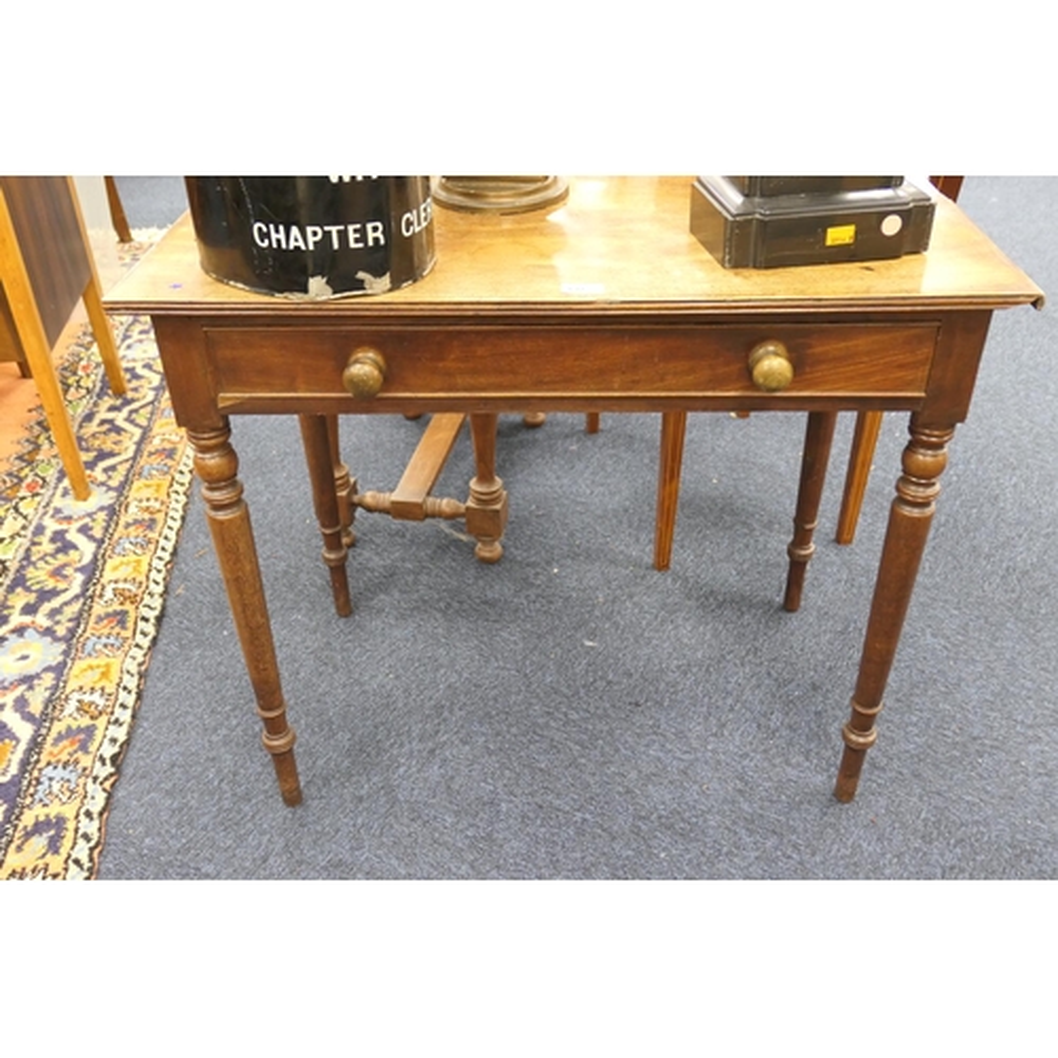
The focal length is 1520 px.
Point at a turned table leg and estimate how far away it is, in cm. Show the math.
Pixel: (244, 595)
Edge pixels: (210, 430), (295, 803)
Apparent size = √((295 - 210)² + (803 - 430)²) = 383 px
Physical size ≈ 44.1 cm
Depth = focal length × physical size / apparent size = 1520 × 44.1 / 383 = 175.0 cm
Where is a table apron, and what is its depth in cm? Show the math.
Pixel: (566, 367)
Edge pixels: (210, 367), (927, 367)
Apparent size = 927 - 210 = 717 px
Physical size ≈ 75.2 cm
Depth = focal length × physical size / apparent size = 1520 × 75.2 / 717 = 159.4 cm
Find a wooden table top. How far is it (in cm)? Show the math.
Pixel: (606, 265)
Edge pixels: (117, 284), (1012, 265)
Apparent size = √((1012 - 117)² + (284 - 265)²) = 895 px
Physical size ≈ 93.4 cm
Depth = focal length × physical size / apparent size = 1520 × 93.4 / 895 = 158.6 cm
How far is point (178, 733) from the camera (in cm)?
210.5
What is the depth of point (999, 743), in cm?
207.3
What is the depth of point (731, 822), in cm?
196.7
